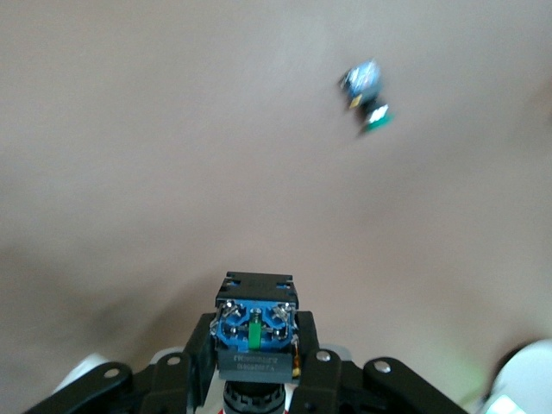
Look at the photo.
estimated depth of the surface at (96, 71):
15.0 inches.
depth of the surface at (156, 130):
15.9 inches.
range to the surface at (507, 120):
18.6 inches.
depth to the surface at (405, 192):
18.5 inches.
sensor-to-surface at (296, 73) distance:
16.4 inches.
camera depth of the surface at (307, 224):
18.0 inches.
camera depth of the surface at (313, 152):
17.3 inches.
